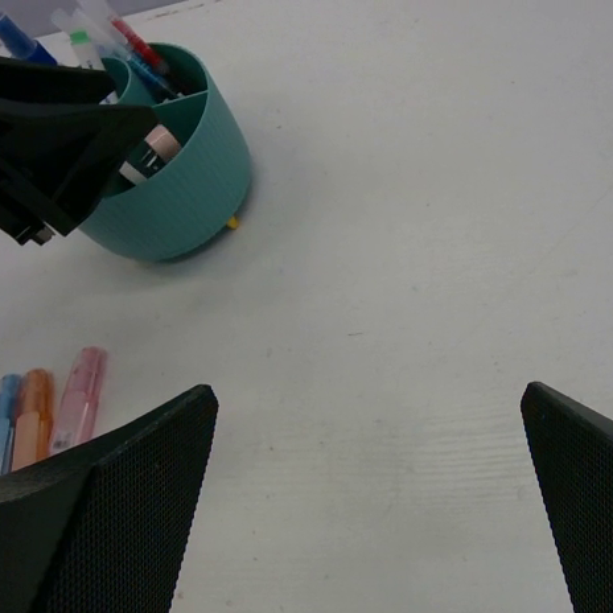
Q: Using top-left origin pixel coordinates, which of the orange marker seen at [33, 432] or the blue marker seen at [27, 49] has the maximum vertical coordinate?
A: The orange marker
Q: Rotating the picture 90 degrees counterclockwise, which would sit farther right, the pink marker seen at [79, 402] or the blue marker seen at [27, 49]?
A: The pink marker
